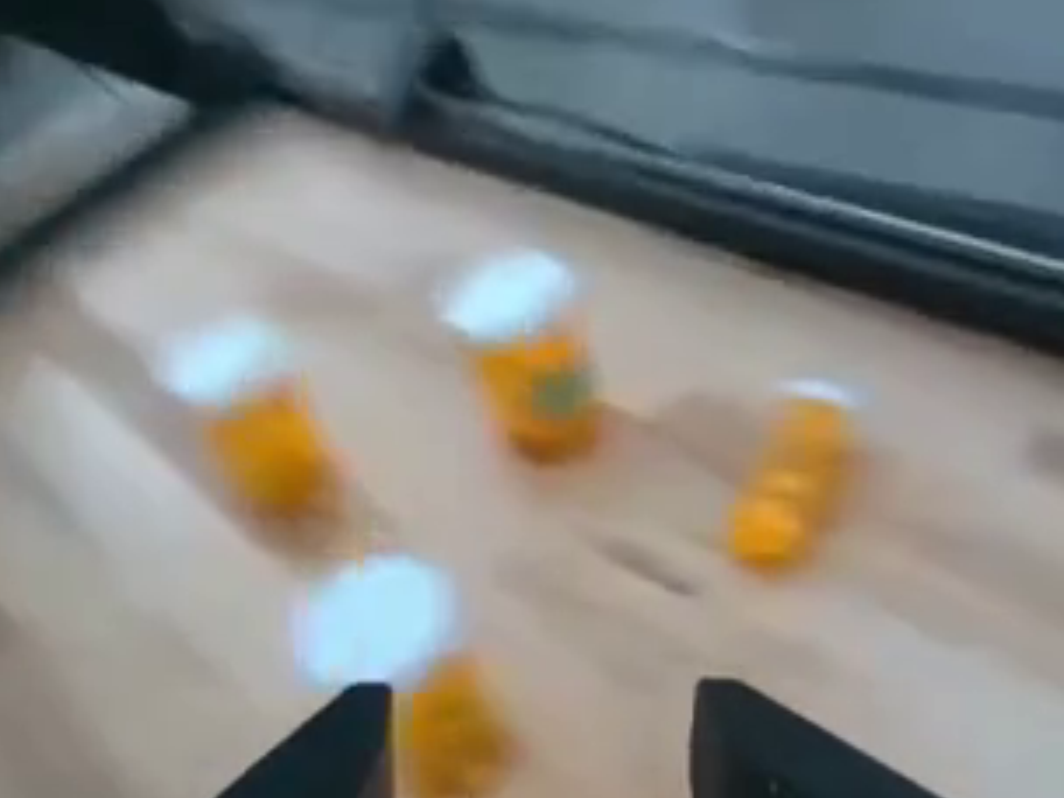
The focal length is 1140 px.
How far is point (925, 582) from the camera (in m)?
0.342
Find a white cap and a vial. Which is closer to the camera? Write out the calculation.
White cap: at (379, 621), depth ≈ 31.3 cm
Vial: at (509, 309), depth ≈ 39.6 cm
Compare the depths: 31.3 < 39.6
Closer to the camera: white cap
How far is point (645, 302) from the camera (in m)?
0.488
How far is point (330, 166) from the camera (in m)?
0.703
